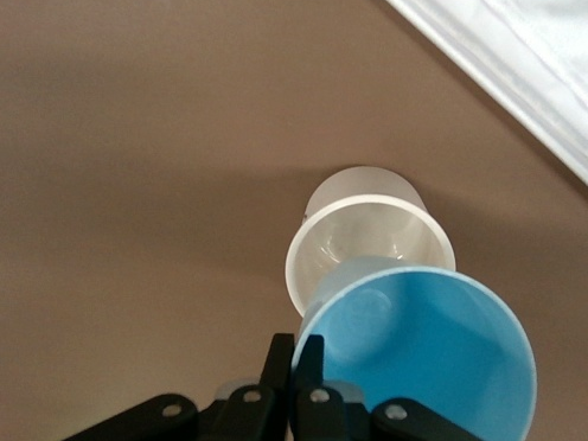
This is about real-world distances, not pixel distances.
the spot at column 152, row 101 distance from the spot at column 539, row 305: 32.4cm
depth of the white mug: 33.0cm
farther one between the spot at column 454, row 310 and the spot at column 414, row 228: The spot at column 414, row 228
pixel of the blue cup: column 430, row 351
